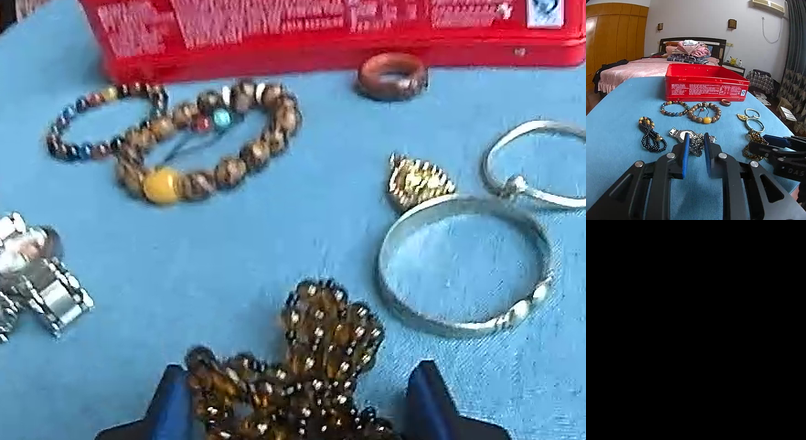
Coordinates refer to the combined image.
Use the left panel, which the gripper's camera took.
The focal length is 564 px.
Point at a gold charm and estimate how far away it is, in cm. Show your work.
Pixel: (418, 179)
Edge pixels: (386, 188), (440, 168)
Size in pixels = √((440 − 386)² + (188 − 168)²) = 58 px
True size ≈ 1.9 cm
Depth = focal length × true size ÷ size in pixels = 564 × 1.9 ÷ 58 = 18.5 cm
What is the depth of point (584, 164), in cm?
16.8
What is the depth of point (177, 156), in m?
0.221
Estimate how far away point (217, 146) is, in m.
0.219
